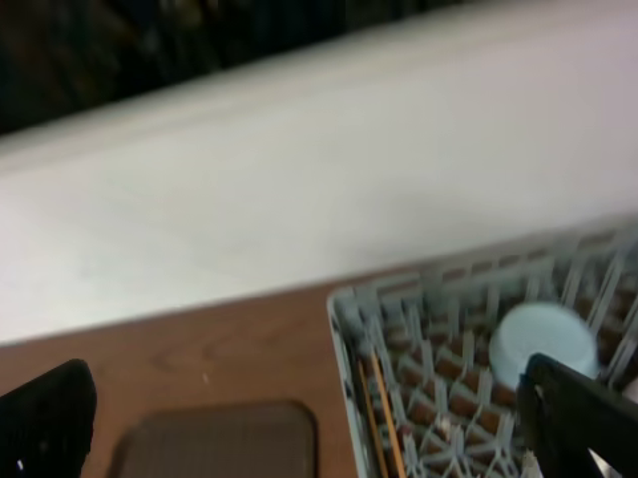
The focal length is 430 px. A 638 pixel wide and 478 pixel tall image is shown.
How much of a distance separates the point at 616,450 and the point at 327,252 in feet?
2.112

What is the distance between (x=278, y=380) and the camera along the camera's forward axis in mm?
654

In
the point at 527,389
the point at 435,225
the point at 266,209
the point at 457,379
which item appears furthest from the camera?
the point at 435,225

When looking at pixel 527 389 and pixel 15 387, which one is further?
pixel 15 387

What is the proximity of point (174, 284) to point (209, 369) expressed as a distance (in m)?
0.159

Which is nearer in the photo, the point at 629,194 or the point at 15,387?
the point at 629,194

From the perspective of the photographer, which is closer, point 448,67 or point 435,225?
point 448,67

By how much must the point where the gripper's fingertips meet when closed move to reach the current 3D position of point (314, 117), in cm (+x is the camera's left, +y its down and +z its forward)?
(0.2, -18.9, 45.3)

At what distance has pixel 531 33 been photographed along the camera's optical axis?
0.499 meters

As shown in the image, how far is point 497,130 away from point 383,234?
22.2cm

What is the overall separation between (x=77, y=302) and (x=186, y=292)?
7.95 inches

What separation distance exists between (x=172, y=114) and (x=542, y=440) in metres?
0.545

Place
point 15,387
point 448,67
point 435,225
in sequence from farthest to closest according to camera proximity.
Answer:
1. point 15,387
2. point 435,225
3. point 448,67

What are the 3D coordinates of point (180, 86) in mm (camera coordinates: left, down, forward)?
(186, -203, 565)

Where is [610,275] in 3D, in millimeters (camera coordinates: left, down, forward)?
(-413, 52, 627)

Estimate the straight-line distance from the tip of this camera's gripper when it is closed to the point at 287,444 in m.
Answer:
0.547

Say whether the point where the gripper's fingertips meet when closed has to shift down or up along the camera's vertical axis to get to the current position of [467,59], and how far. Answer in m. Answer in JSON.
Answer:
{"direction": "up", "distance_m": 0.246}

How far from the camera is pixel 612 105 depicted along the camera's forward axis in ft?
1.857

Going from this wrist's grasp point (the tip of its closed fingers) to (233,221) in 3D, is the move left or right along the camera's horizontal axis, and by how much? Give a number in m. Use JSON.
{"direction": "left", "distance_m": 0.126}

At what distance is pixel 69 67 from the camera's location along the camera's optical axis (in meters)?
0.601

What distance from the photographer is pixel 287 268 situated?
732 millimetres

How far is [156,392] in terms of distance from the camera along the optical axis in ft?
2.253

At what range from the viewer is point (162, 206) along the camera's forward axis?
0.625 m

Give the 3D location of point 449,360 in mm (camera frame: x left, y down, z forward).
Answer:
(-181, 169, 608)

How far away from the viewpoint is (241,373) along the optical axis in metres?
0.678

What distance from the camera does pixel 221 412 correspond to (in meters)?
0.635

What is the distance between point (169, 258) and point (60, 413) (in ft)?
2.123
